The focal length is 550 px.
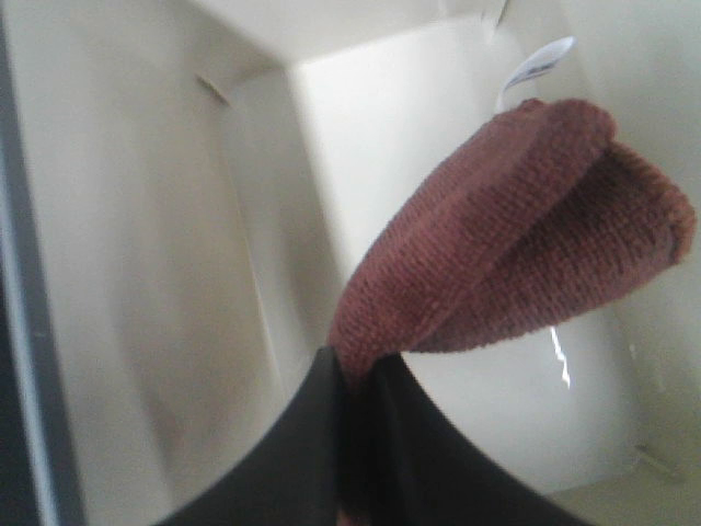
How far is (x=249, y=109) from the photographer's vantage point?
388mm

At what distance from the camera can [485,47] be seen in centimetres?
37.5

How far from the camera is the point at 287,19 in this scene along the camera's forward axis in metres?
0.350

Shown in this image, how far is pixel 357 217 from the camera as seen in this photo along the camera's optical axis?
0.367m

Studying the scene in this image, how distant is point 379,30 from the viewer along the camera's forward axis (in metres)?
0.376

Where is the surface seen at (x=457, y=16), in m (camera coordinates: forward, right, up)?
(0.379, 0.073, 0.156)

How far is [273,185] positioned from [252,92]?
7.0 centimetres

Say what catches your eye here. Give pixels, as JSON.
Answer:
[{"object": "folded towel", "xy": [515, 219]}]

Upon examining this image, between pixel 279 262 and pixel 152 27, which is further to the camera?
pixel 279 262

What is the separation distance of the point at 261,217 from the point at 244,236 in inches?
0.67

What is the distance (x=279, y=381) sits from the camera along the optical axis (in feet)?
1.177

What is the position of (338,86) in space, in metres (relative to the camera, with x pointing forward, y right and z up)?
(0.382, -0.008, 0.110)

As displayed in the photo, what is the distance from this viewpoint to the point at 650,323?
12.87 inches

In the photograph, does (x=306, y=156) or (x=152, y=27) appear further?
(x=306, y=156)

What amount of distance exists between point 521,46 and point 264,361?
26.9 centimetres

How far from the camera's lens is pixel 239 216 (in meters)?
0.375

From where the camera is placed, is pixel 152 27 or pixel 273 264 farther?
pixel 273 264

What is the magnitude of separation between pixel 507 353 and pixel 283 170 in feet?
0.628
